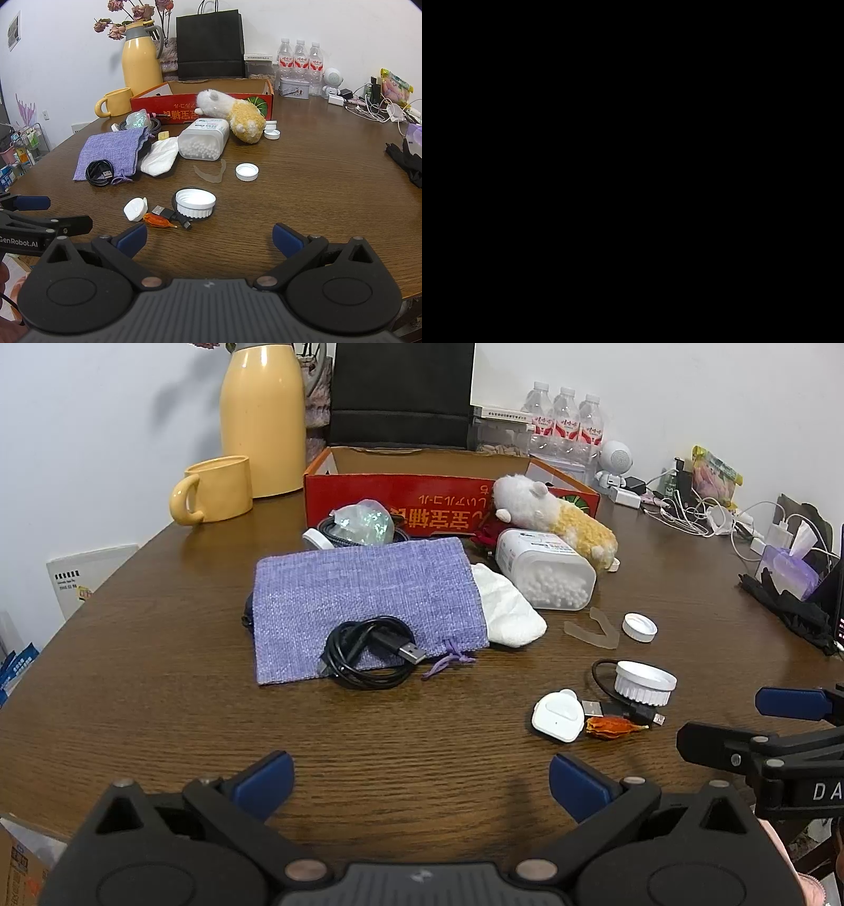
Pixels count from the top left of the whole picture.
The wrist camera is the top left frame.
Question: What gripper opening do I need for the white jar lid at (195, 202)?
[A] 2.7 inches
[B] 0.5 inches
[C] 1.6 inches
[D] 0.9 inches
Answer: C

